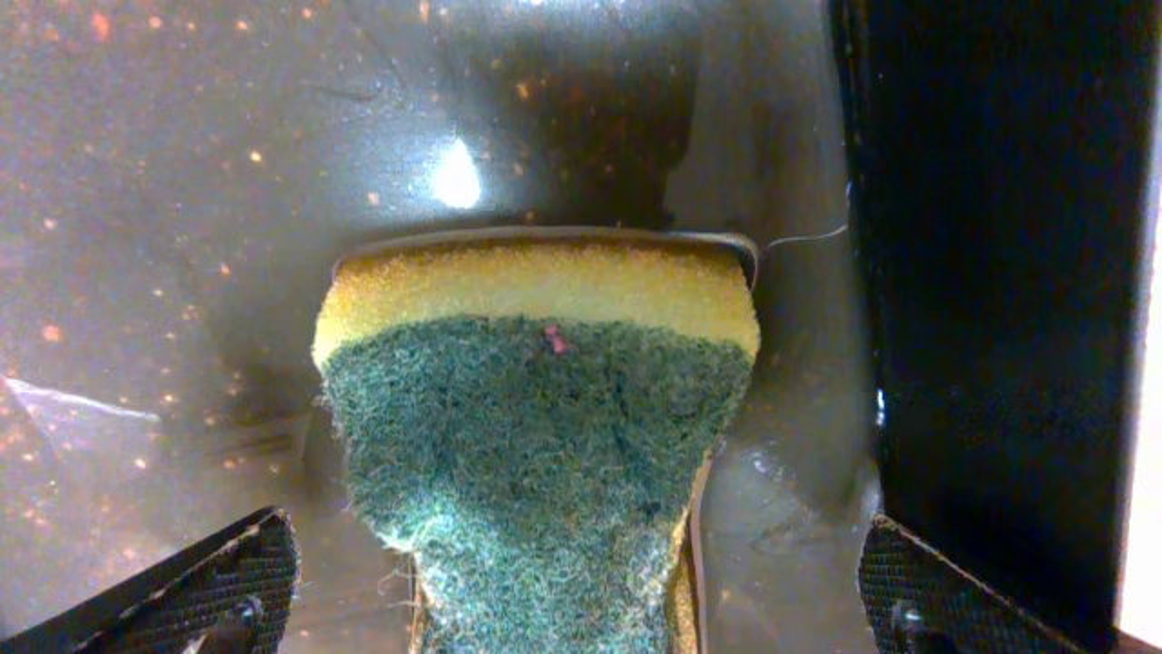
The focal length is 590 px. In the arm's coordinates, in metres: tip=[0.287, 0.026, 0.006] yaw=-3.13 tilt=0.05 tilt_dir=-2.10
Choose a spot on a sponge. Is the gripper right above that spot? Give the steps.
Sponge: at (536, 416)
Going straight down, the gripper lands at: (574, 541)
Gap right in the image: about -0.005 m
Gap up in the image: about 0.028 m
Image right, in the arm's axes = (cos(yaw), sin(yaw)) = (cos(-3.13), sin(-3.13)) = (-1.000, -0.012)
Image up, in the arm's axes = (-sin(yaw), cos(yaw)) = (0.012, -1.000)
Move = gap right * image right + gap up * image up = -0.005 * (-1.000, -0.012) + 0.028 * (0.012, -1.000) = (0.005, -0.028) m
New position = tip + move = (0.287, 0.026) + (0.005, -0.028) = (0.292, -0.002) m
Length of the move = sqrt(0.005^2 + (-0.028)^2) = 0.028 m
Lined up (within 0.02 m)? 0.028 >= 0.02, so no
